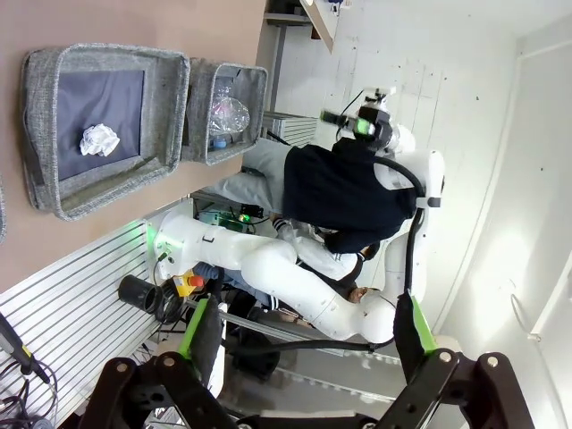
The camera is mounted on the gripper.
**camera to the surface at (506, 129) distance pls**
112.9 in

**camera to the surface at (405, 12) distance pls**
108.9 in

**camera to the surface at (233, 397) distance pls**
111.3 in

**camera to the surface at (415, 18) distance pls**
108.8 in

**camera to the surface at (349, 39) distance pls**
118.3 in

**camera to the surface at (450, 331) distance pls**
133.0 in

